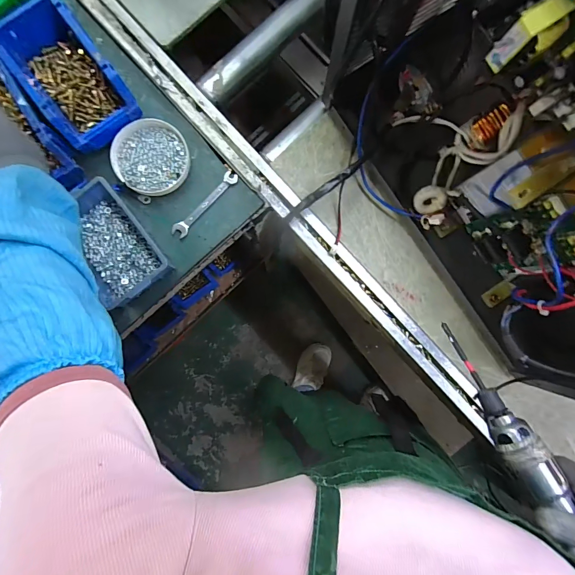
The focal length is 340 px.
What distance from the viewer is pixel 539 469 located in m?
0.327

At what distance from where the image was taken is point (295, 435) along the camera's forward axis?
50.5 centimetres

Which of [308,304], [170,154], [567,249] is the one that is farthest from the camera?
[308,304]

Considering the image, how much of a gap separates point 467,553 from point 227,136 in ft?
1.778

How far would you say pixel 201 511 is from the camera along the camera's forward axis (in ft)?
0.620

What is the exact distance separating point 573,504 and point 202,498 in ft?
1.115

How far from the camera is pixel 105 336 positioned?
0.922 feet

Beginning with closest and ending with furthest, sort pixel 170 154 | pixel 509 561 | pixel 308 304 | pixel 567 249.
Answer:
pixel 509 561 < pixel 567 249 < pixel 170 154 < pixel 308 304

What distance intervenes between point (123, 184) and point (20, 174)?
0.151 m

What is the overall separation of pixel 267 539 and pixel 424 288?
1.369 feet

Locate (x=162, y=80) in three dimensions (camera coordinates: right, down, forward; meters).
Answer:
(-0.189, -0.314, 0.517)

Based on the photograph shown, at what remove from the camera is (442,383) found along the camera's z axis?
513mm

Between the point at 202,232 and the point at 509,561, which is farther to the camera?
the point at 202,232

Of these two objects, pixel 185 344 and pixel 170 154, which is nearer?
pixel 170 154

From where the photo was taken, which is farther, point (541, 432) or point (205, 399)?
point (205, 399)

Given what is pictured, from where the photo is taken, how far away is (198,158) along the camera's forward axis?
0.497 meters

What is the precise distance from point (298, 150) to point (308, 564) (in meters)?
0.496

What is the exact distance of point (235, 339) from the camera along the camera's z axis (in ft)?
4.058

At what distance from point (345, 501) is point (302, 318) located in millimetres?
1007

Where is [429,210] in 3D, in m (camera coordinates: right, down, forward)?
(0.202, -0.110, 0.484)

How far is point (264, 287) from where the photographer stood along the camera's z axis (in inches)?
46.90

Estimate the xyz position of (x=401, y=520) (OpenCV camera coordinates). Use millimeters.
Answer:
(73, 148, 218)

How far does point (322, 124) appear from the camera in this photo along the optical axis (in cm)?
52.6
